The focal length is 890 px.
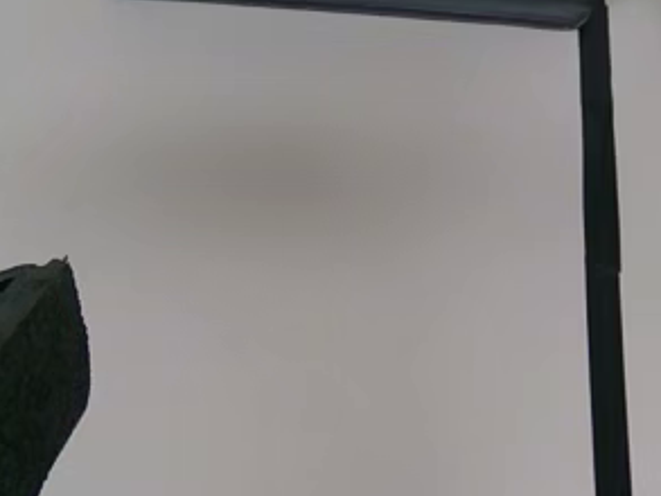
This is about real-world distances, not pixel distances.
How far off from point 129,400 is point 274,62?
0.208 metres

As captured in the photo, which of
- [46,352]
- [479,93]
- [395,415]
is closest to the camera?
[46,352]

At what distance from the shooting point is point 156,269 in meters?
0.474

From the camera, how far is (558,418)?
1.405 feet

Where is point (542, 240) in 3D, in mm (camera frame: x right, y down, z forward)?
(114, -4, 468)

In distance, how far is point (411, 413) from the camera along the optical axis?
43.4cm

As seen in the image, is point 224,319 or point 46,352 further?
point 224,319

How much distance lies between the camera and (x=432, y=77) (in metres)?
0.514

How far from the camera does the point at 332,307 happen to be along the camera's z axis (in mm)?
460

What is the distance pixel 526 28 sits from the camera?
0.526m

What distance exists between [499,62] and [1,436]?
18.08 inches

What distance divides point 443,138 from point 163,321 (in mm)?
180

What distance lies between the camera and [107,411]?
1.459 ft

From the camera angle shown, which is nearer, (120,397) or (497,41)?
(120,397)

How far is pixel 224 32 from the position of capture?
21.05 inches

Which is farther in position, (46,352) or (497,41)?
(497,41)

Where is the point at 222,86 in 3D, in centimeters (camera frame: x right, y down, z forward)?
(-6.1, -9.3, 51.9)

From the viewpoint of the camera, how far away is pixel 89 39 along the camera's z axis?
1.764ft

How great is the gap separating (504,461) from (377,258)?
0.403 ft

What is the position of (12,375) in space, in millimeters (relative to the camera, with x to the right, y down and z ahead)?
(-34, 14, 100)

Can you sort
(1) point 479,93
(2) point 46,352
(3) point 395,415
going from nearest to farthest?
(2) point 46,352 < (3) point 395,415 < (1) point 479,93

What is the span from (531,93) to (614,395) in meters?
0.182

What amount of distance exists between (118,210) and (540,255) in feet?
0.740
